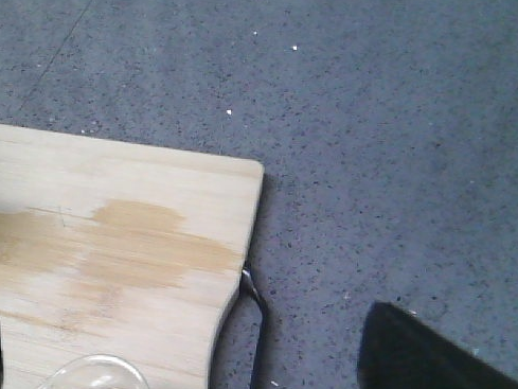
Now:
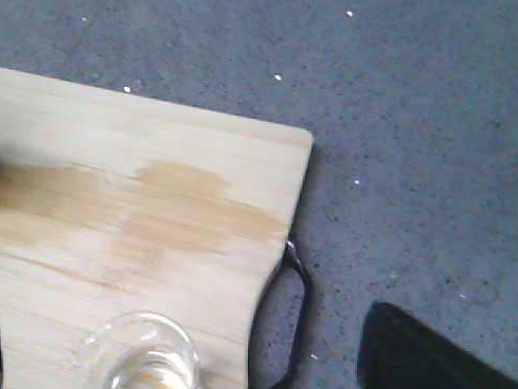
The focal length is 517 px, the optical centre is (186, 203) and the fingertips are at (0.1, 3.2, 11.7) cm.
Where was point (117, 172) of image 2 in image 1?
[73, 214]
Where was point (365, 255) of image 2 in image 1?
[319, 279]
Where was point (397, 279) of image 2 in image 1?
[351, 300]
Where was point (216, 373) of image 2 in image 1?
out of view
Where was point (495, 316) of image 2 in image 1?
[444, 329]
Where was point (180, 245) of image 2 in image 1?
[138, 282]
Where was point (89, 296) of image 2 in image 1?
[47, 340]
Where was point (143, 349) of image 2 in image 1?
out of view
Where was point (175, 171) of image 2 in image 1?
[131, 209]
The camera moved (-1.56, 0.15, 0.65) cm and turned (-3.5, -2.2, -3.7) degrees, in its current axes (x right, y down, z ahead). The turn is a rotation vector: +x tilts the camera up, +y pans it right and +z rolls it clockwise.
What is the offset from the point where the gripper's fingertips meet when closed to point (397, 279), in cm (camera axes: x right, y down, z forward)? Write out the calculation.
In image 1: (351, 300)
Lens distortion: small
With the camera's turn undone = (351, 300) rotated by (3.5, 2.2, 3.7) degrees = (366, 280)
Disparity in x = 366 - 397 = -31 px
Pixels from centre = 366 - 186 = 180 px
Depth = (focal length · move right - pixels from centre · move ahead) / disparity = (517 · (-1.56) - 180 · 0.65) / (-31) = (-806.52 - 117) / (-31) = -923.52 / (-31) = 29.8 cm
Right of the camera = (x - centre x) · depth / focal length = (397 - 186) · 29.8 / 517 = 12.2 cm
Down from the camera = (y - centre y) · depth / focal length = (279 - 203) · 29.8 / 517 = 4.4 cm
Offset = (right, down, depth) - fingertips = (12.2, 4.4, 29.8) - (0.1, 3.2, 11.7) = (12.1, 1.2, 18.1) cm
Is that point where the fingertips would close? no
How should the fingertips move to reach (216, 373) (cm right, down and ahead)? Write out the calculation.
In image 1: out of view, so can't triangulate
Depth by eye ≈ 26.0 cm
Right of the camera = (x - centre x) · depth / focal length = (216 - 186) · 26.0 / 517 = 1.5 cm
Down from the camera = (y - centre y) · depth / focal length = (373 - 203) · 26.0 / 517 = 8.5 cm
Offset = (right, down, depth) - fingertips = (1.5, 8.5, 26.0) - (0.1, 3.2, 11.7) = (1.4, 5.3, 14.3) cm
Is that point where the fingertips would close? no
